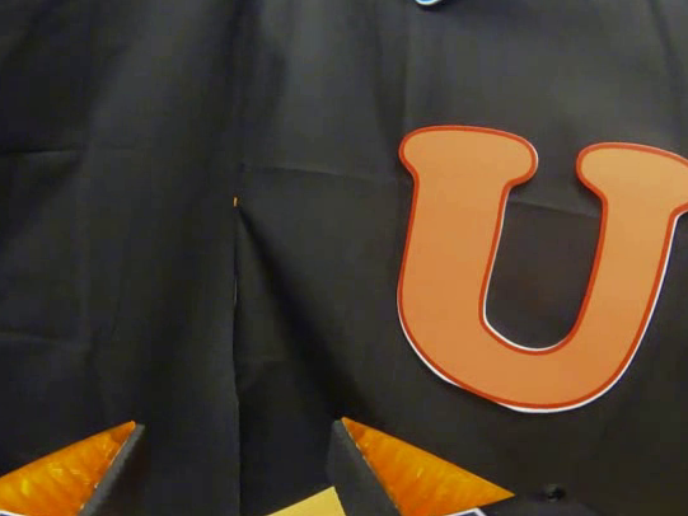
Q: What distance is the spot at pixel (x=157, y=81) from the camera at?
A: 50.7 cm
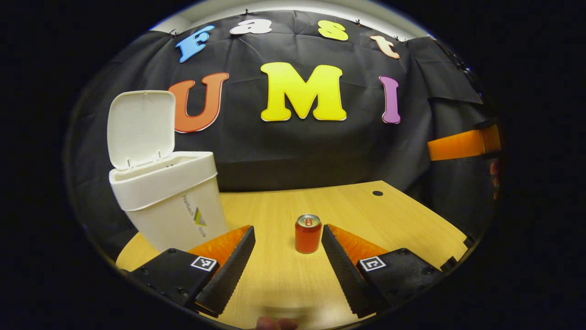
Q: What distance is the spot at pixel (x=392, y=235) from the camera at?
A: 31.9 cm
